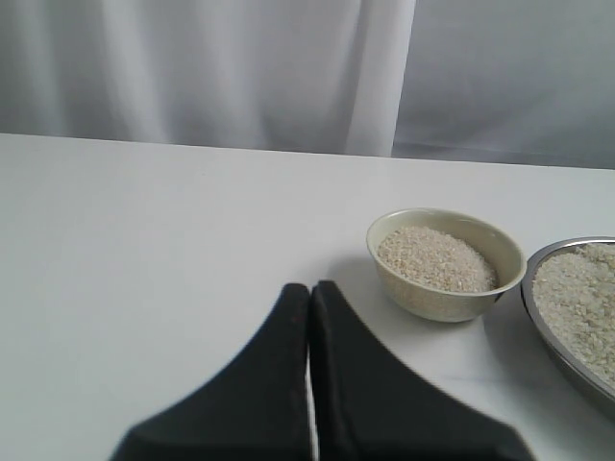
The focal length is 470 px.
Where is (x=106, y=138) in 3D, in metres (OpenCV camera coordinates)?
(-0.306, -0.108, 0.730)

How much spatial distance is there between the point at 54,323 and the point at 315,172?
0.347 metres

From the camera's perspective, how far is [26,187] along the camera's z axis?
556mm

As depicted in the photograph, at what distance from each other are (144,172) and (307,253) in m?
0.263

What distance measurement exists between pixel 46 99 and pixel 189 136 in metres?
0.208

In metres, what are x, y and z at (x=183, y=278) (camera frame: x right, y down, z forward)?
(-0.110, 0.062, 0.424)

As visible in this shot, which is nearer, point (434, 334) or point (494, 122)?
point (434, 334)

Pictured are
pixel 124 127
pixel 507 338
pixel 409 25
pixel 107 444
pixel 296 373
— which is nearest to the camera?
pixel 296 373

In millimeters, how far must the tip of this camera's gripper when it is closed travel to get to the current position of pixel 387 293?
280

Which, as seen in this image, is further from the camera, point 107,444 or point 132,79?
point 132,79

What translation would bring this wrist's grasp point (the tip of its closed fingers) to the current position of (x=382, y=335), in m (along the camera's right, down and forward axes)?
(0.059, 0.068, 0.253)

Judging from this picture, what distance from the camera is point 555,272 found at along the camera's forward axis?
1.277 ft

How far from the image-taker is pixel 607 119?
28.08 inches

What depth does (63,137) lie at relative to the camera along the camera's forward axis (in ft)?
2.275

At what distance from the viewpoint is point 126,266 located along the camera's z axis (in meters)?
0.437

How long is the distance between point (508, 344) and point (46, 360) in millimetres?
343

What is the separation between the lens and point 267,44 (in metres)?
0.650

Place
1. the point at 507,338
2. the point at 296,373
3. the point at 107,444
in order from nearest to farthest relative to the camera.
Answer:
the point at 296,373, the point at 107,444, the point at 507,338

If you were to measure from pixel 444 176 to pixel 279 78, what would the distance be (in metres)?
0.268

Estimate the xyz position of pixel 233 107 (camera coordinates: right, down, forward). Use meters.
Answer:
(-0.108, -0.151, 0.700)

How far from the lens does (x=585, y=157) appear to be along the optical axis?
0.753 metres

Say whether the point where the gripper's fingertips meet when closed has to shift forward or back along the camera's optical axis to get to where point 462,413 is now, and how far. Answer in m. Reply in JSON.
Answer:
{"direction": "back", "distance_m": 0.056}

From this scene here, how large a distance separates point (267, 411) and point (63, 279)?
41.7 centimetres

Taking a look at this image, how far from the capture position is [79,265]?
43.8cm

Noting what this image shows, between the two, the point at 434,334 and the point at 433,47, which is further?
the point at 433,47

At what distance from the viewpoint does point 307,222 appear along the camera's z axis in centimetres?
51.0

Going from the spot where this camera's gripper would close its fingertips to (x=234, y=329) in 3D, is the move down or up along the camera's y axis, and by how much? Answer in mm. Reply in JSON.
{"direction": "down", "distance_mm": 63}
